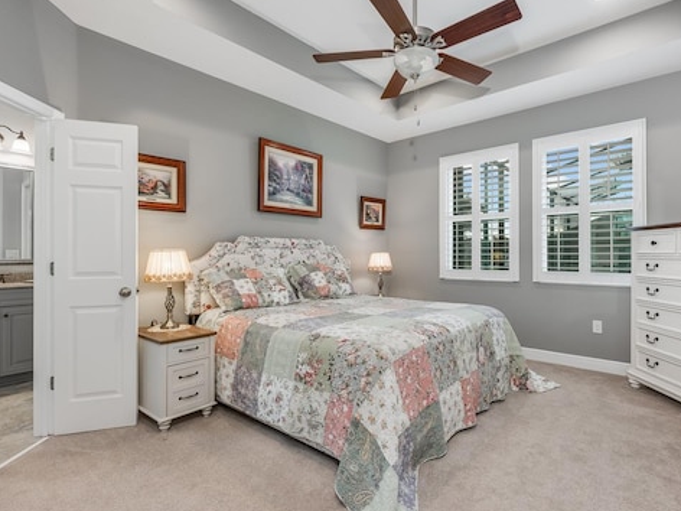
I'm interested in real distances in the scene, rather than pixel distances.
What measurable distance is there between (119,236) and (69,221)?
280 millimetres

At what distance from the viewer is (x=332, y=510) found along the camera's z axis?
1.81 metres

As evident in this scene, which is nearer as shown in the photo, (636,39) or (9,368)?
(636,39)

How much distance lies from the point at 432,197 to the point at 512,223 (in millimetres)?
1149

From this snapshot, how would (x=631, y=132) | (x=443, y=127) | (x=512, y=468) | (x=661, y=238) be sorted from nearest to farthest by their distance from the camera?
(x=512, y=468) < (x=661, y=238) < (x=631, y=132) < (x=443, y=127)

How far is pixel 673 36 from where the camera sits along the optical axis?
104 inches

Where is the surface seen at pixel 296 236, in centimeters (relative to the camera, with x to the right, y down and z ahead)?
(-47, -22, 444)

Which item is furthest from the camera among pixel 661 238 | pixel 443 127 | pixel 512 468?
pixel 443 127

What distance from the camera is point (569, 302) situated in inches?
148

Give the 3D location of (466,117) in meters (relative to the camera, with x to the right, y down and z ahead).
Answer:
(1.49, -1.61, 4.36)

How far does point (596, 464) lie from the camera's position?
79.8 inches

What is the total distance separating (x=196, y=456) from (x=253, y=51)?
295 centimetres

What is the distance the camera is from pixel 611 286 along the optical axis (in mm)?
3487

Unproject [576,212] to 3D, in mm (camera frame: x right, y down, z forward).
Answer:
(2418, -436, 3703)

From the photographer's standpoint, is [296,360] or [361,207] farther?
[361,207]

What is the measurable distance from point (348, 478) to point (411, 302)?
1.86 metres

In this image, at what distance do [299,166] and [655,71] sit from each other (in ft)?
11.5

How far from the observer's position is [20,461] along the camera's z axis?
2.38m

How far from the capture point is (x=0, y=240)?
399cm

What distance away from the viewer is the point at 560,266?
12.5 feet

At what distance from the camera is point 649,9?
2.74 m

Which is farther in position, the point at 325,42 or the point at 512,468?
the point at 325,42

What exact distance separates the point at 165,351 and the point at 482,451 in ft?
7.02
